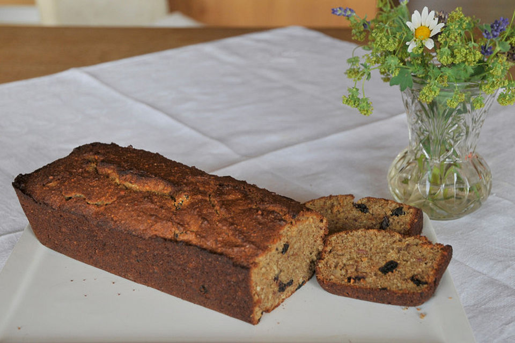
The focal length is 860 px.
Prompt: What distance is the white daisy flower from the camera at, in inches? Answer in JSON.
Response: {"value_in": 26.6}

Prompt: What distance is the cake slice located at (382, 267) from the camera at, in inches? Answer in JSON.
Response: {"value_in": 27.1}

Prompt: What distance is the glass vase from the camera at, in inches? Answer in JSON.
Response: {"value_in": 30.8}

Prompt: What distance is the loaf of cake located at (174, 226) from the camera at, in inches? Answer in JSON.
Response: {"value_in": 26.7}

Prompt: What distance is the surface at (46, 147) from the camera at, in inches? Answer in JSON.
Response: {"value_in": 38.7}

